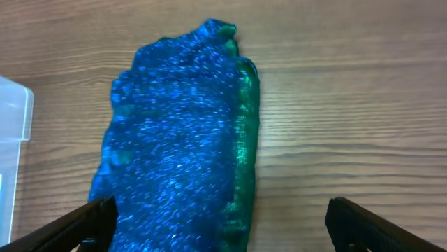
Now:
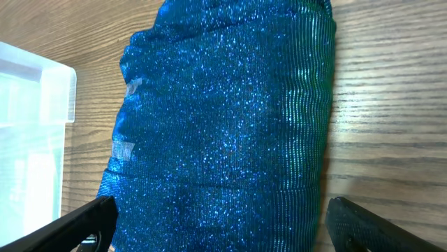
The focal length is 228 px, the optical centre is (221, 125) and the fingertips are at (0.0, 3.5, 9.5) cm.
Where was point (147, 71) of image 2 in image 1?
[138, 100]
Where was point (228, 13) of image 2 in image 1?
[199, 69]
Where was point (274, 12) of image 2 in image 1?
[228, 73]
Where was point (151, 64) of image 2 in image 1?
[142, 95]
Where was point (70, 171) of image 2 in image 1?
[22, 190]
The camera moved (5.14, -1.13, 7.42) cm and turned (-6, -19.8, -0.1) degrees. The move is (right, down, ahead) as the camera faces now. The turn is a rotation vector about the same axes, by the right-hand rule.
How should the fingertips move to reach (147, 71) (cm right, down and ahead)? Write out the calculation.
Same point in image 1: (138, 100)
Lens distortion: small
Without the rotation = (138, 100) rotated by (6, 19.8, 0.1) degrees = (220, 77)
Disparity in x = 220 - 147 = 73 px
Pixels from centre = 220 - 221 = -1 px
Depth = (focal length * move right - pixels from centre * move ahead) / disparity = (228 * 5.14 - (-1) * 7.42) / 73 = (1171.92 - (-7.42)) / 73 = 1179.34 / 73 = 16.2 cm
Right of the camera = (x - centre x) * depth / focal length = (147 - 221) * 16.2 / 228 = -5.3 cm
Down from the camera = (y - centre y) * depth / focal length = (71 - 125) * 16.2 / 228 = -3.8 cm
From the fingertips = (right, down, depth) - fingertips = (-5.3, -3.8, 16.2) - (0.0, 3.5, 9.5) = (-5.3, -7.3, 6.7) cm
Between the fingers? no
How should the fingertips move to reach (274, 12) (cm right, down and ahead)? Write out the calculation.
Same point in image 1: (228, 73)
Lens distortion: small
Without the rotation = (228, 73) rotated by (6, 19.8, 0.1) degrees = (313, 42)
Disparity in x = 313 - 274 = 39 px
Pixels from centre = 313 - 221 = 92 px
Depth = (focal length * move right - pixels from centre * move ahead) / disparity = (228 * 5.14 - 92 * 7.42) / 39 = (1171.92 - 682.64) / 39 = 489.28 / 39 = 12.5 cm
Right of the camera = (x - centre x) * depth / focal length = (274 - 221) * 12.5 / 228 = 2.9 cm
Down from the camera = (y - centre y) * depth / focal length = (12 - 125) * 12.5 / 228 = -6.2 cm
From the fingertips = (right, down, depth) - fingertips = (2.9, -6.2, 12.5) - (0.0, 3.5, 9.5) = (2.9, -9.7, 3.0) cm
Between the fingers? no
